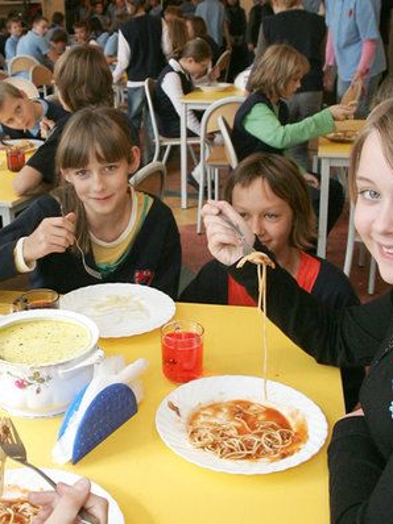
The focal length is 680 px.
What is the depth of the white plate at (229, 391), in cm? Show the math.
Opposite edges: (154, 425), (329, 425)
True size: about 32.4 cm
Apparent size = 329 - 154 = 175 px
Depth = focal length * true size / apparent size = 680 * 32.4 / 175 = 125.9 cm
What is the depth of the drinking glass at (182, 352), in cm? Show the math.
Opposite edges: (180, 320), (180, 384)
True size: about 13.3 cm
Apparent size = 384 - 320 = 64 px
Depth = focal length * true size / apparent size = 680 * 13.3 / 64 = 141.3 cm
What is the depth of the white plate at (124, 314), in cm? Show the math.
Opposite edges: (59, 308), (174, 301)
True size: about 29.2 cm
Apparent size = sqrt((174 - 59)^2 + (308 - 301)^2) = 115 px
Depth = focal length * true size / apparent size = 680 * 29.2 / 115 = 172.7 cm
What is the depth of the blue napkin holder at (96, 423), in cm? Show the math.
Opposite edges: (54, 452), (132, 387)
True size: about 18.0 cm
Apparent size = sqrt((132 - 54)^2 + (452 - 387)^2) = 102 px
Depth = focal length * true size / apparent size = 680 * 18.0 / 102 = 120.0 cm
